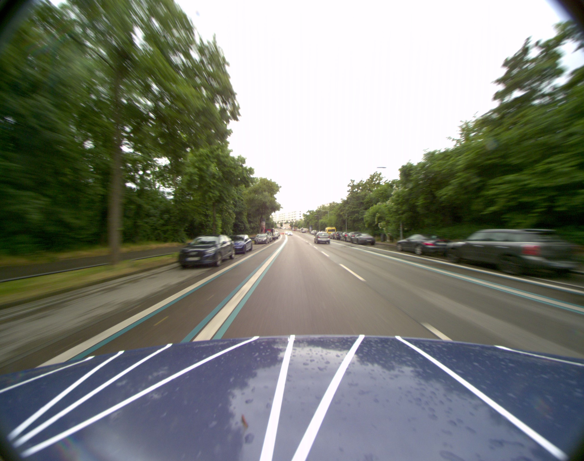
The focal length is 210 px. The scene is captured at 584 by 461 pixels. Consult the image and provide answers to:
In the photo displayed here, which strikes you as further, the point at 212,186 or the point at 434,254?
the point at 212,186

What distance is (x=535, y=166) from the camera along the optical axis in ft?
35.5

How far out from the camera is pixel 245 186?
706 inches

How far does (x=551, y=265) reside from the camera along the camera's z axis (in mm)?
6219

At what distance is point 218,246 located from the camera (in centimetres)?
1012

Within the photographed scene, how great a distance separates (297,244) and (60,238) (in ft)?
63.2

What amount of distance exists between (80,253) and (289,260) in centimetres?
1206

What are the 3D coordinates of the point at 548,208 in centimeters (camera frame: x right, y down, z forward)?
(1221, -116, 980)

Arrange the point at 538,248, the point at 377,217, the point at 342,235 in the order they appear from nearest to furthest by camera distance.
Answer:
the point at 538,248, the point at 377,217, the point at 342,235

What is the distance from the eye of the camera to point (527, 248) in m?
6.58

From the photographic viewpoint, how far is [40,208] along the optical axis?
29.7 ft

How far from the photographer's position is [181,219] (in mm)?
22424

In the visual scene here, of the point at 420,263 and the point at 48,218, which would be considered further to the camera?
the point at 48,218

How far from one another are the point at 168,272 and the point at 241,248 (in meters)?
6.00

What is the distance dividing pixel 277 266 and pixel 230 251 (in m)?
3.38

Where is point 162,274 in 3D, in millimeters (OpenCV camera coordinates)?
(-5502, 1773, 8615)

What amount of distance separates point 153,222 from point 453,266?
2512cm

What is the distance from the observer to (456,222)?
18.5 meters

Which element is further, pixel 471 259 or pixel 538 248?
pixel 471 259

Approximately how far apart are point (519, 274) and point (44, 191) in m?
20.0

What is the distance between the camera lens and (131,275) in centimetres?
771

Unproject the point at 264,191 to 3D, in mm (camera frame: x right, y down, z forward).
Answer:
(-6221, -9165, 45145)

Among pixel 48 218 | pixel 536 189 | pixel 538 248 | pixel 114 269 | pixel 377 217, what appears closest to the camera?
pixel 538 248
